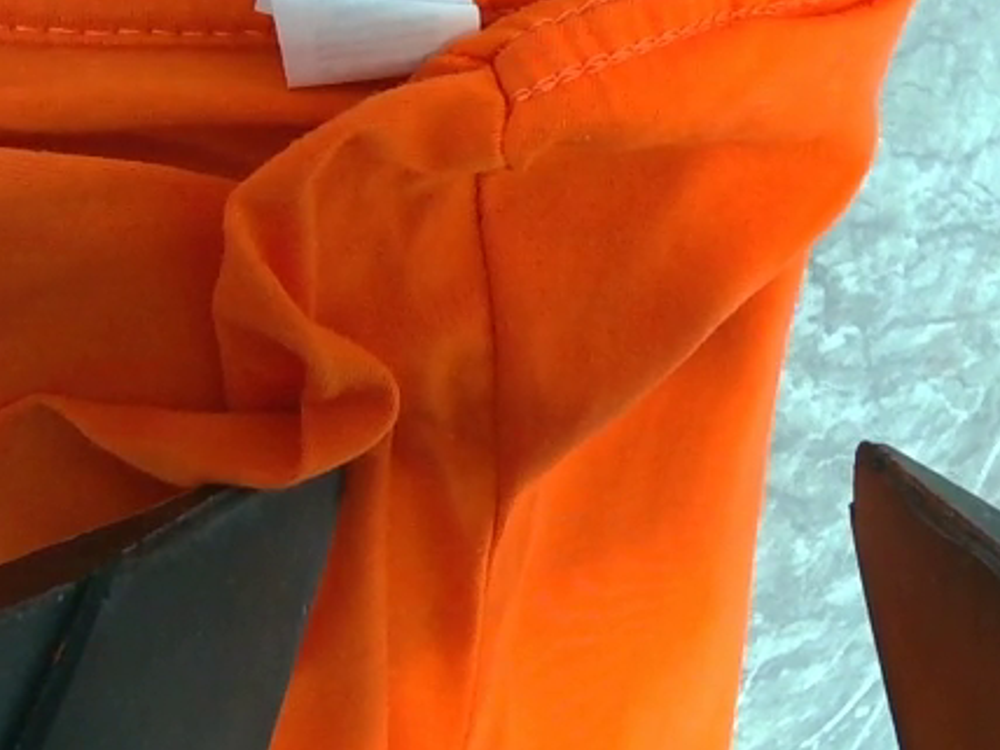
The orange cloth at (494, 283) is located 3 cm from the end effector's fingertips.
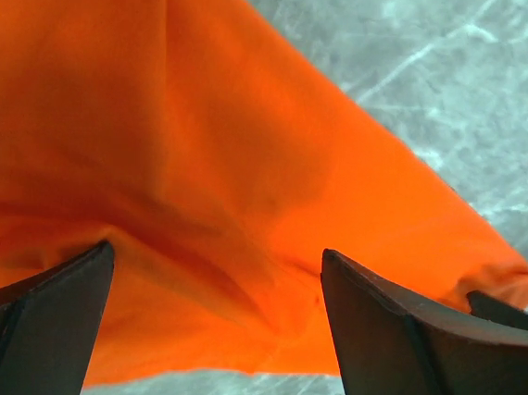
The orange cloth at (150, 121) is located 6 cm from the end effector's fingertips.
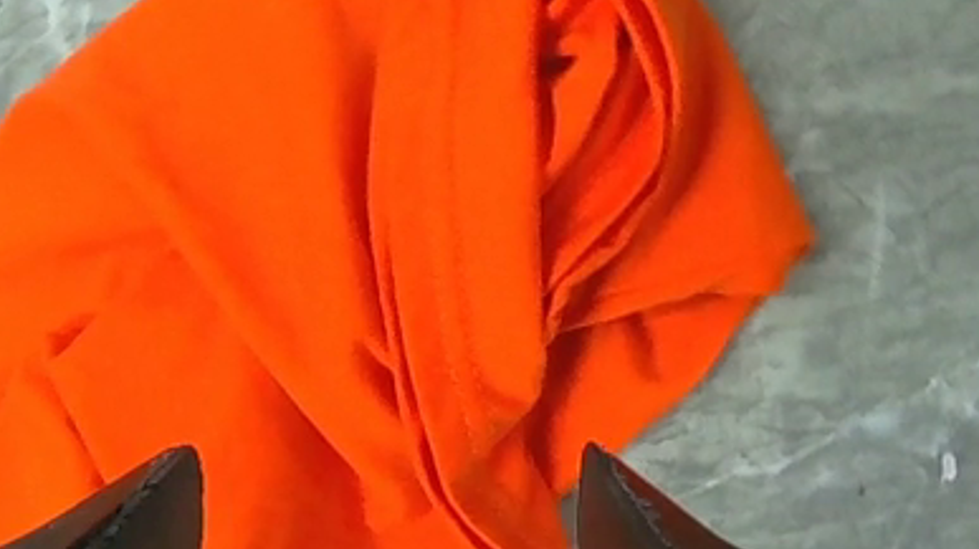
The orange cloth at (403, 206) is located 12 cm from the end effector's fingertips.
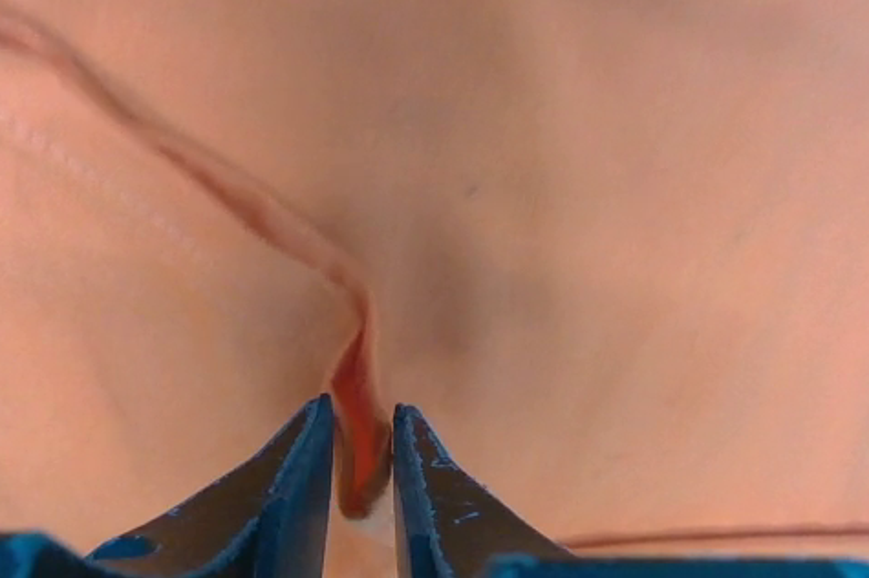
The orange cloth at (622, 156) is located 9 cm from the end effector's fingertips.
